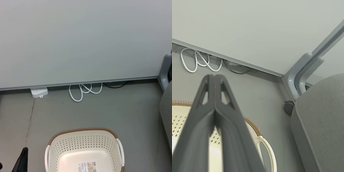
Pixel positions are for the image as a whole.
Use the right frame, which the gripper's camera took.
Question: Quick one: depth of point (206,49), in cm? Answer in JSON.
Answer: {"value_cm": 75.5}

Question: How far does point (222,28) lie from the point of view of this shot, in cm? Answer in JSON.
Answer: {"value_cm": 69.9}

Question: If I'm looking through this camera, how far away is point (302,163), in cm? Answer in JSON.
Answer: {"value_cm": 76.6}

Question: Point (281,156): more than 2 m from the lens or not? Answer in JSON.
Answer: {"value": false}

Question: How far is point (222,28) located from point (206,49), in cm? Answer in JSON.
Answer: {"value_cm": 11.9}

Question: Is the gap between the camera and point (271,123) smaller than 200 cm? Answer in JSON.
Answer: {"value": true}

